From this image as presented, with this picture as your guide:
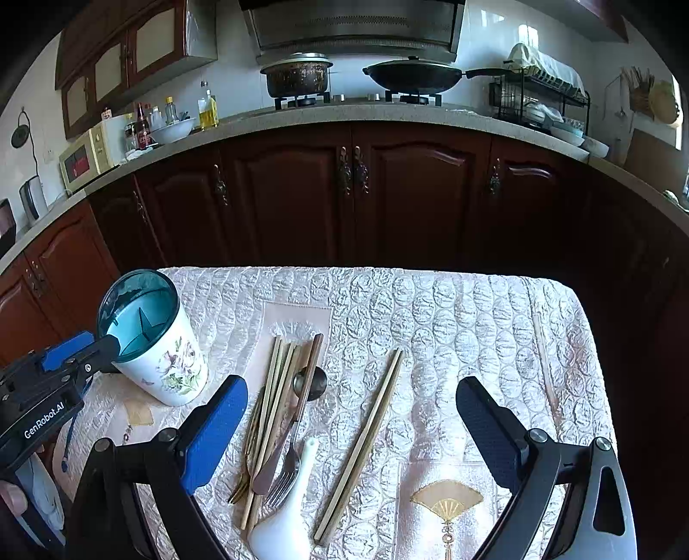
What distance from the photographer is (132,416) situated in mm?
251

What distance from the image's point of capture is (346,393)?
289 mm

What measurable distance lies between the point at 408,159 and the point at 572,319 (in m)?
0.583

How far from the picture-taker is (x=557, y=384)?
0.811 ft

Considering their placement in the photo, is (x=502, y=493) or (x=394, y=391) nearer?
(x=502, y=493)

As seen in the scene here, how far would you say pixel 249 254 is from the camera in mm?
899

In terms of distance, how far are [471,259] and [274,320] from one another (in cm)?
74.7

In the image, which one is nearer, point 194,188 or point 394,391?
point 394,391

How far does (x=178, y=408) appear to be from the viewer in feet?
0.898

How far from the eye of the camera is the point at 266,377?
1.010 feet

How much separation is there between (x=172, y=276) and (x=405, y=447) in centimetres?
44.5

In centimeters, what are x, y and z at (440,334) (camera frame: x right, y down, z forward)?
(11.9, 3.7, 32.3)

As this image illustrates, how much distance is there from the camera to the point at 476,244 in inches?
31.74

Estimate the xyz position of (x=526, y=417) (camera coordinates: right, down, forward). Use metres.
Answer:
(0.206, 0.128, 0.234)

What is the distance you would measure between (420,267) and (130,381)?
2.867 feet

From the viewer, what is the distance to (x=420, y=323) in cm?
33.3

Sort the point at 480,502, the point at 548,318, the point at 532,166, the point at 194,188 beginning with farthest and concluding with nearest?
1. the point at 194,188
2. the point at 532,166
3. the point at 548,318
4. the point at 480,502
